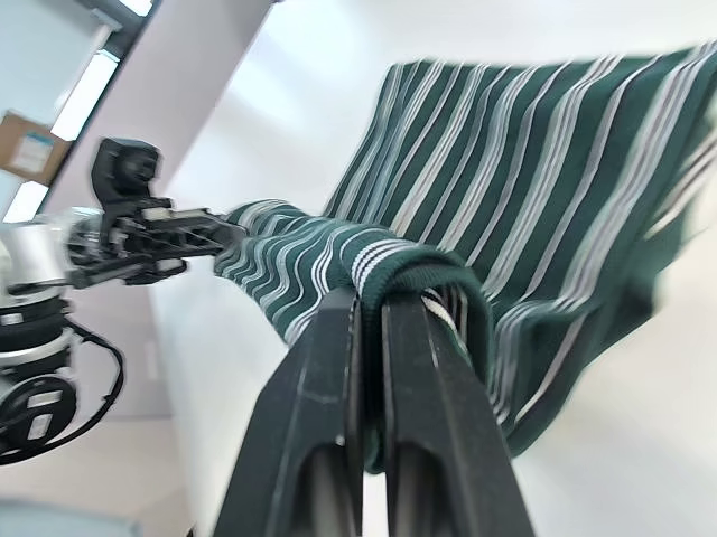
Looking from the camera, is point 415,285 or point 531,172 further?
point 531,172

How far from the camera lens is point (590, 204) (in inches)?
5.97

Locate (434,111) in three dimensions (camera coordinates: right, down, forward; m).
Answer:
(0.051, -0.122, 0.241)

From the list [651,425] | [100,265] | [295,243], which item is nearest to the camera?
[651,425]

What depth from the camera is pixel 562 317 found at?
141 millimetres

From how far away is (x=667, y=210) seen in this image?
0.410 feet

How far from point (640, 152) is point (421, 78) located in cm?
17.2

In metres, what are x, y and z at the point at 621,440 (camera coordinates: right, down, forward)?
(0.088, 0.054, 0.116)

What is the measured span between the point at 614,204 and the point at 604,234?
0.048ft

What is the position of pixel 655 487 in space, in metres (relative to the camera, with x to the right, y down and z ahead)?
(0.093, 0.065, 0.106)

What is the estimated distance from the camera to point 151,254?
0.894ft

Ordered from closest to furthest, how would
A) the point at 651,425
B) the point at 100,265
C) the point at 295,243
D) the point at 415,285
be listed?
the point at 415,285 → the point at 651,425 → the point at 295,243 → the point at 100,265

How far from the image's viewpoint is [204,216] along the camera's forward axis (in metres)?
0.272

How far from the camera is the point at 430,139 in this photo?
0.780 ft

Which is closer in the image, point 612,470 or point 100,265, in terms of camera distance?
point 612,470

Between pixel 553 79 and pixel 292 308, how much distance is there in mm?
178

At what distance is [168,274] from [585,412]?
12.05 inches

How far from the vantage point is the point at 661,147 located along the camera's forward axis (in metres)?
0.134

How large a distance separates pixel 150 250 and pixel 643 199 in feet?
1.018

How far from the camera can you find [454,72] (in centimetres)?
23.7

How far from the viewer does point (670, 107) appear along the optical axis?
0.445 ft

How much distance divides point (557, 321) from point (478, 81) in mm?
163
